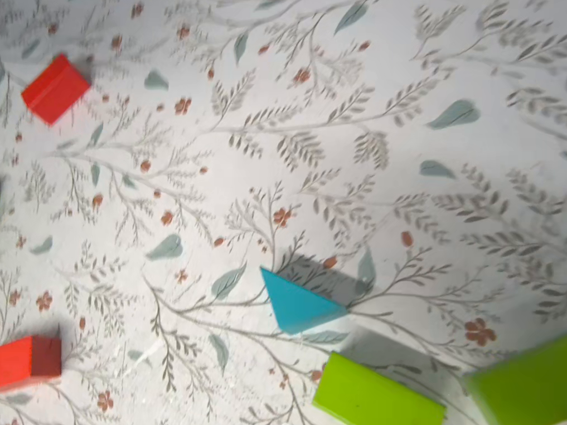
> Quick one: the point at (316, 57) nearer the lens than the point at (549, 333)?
No.
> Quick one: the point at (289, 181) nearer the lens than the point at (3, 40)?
Yes.
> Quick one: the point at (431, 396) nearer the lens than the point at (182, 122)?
Yes.
